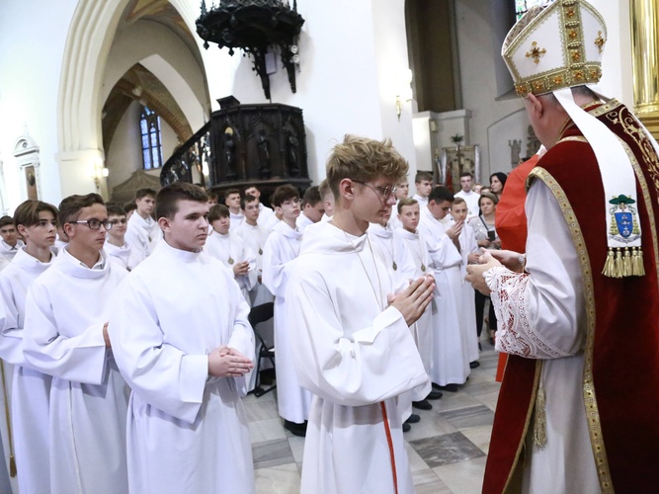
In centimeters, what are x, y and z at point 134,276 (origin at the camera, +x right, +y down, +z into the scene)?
(-86, 13, 235)

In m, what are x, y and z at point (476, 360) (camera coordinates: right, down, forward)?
(1.65, 1.27, 6.03)

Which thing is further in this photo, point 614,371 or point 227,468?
point 227,468

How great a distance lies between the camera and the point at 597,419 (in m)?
1.66

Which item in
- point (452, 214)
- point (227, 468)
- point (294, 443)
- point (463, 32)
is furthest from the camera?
point (463, 32)

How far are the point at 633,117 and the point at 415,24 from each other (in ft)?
49.0

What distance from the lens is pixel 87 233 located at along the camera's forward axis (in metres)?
2.81

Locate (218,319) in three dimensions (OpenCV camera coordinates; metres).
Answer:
(-0.50, 0.33, 2.44)

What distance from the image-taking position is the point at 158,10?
1596cm

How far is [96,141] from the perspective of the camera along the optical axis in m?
15.2

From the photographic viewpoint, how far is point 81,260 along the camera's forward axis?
2856 millimetres

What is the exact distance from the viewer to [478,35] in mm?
14918

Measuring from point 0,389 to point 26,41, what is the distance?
14.9 meters

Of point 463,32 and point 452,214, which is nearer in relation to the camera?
point 452,214

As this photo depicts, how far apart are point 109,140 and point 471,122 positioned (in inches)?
669

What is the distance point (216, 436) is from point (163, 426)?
0.23 metres

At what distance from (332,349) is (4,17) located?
18.1 meters

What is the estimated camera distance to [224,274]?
261 cm

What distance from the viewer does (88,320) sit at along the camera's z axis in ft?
9.06

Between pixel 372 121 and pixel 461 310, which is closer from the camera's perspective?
pixel 461 310

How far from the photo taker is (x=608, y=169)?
5.31ft

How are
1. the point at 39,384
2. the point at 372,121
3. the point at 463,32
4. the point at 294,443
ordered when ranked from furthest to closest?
the point at 463,32 → the point at 372,121 → the point at 294,443 → the point at 39,384

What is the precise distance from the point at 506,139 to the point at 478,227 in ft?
29.1
